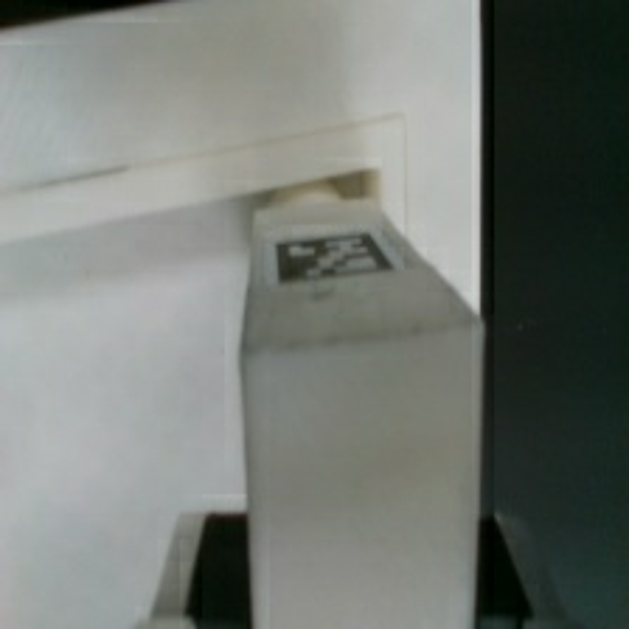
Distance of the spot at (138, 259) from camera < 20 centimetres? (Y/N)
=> Y
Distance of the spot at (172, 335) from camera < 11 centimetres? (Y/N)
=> N
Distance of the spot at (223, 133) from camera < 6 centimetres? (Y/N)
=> N
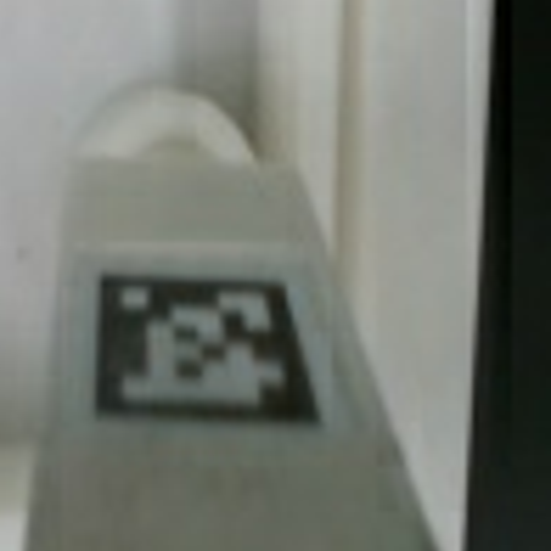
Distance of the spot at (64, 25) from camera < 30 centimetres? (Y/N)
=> Y
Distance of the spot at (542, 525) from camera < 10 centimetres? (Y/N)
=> N
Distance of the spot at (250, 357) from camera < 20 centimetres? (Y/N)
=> Y
